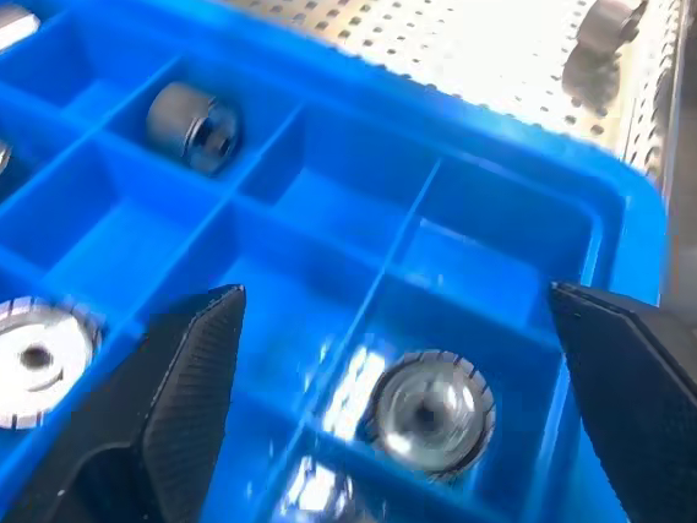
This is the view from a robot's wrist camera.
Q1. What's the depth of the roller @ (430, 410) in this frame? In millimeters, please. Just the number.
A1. 140

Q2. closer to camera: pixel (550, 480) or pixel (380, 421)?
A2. pixel (550, 480)

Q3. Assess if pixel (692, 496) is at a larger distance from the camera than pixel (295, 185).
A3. no

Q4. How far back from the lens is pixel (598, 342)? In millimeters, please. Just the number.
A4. 83

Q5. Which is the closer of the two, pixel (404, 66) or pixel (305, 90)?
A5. pixel (305, 90)

